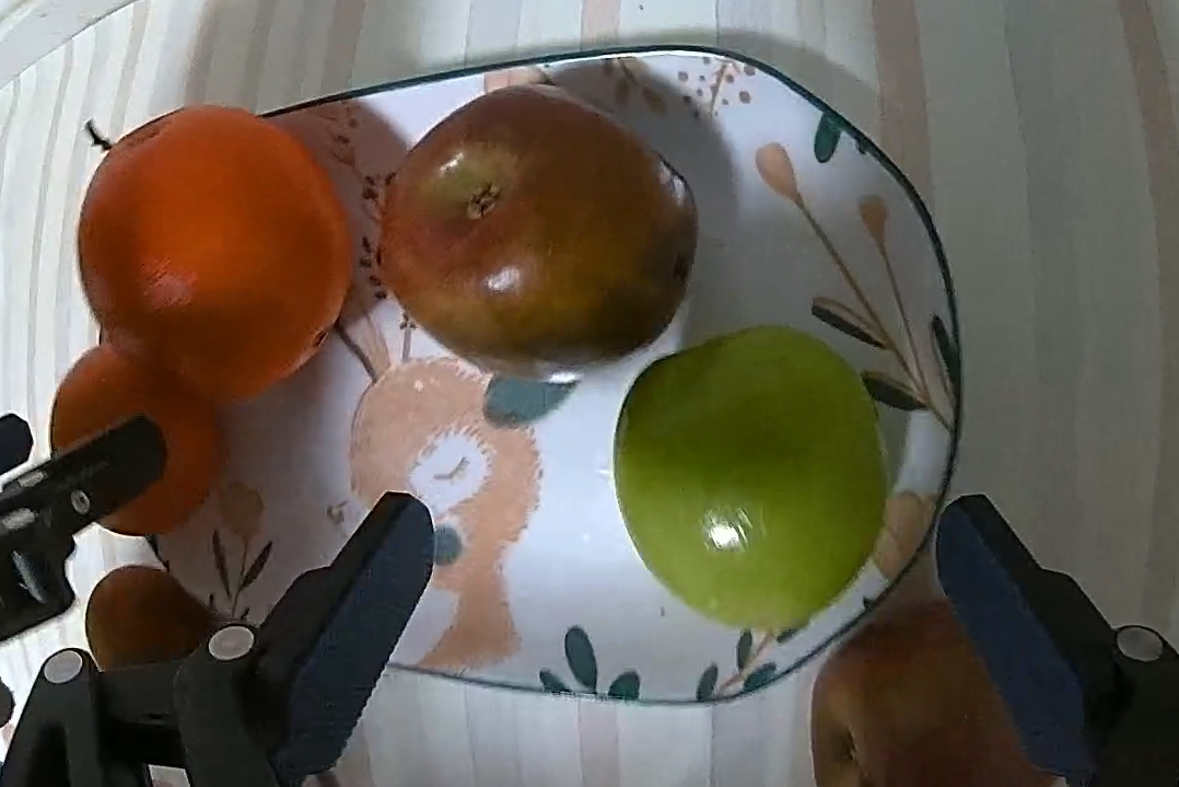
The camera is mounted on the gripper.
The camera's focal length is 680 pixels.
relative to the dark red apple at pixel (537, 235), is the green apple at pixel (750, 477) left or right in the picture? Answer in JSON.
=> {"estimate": "right"}
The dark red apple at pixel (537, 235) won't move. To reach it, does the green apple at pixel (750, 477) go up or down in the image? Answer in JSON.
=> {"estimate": "up"}
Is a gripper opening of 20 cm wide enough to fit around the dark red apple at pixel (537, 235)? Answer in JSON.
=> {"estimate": true}
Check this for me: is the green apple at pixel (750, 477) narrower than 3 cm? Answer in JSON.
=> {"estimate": false}
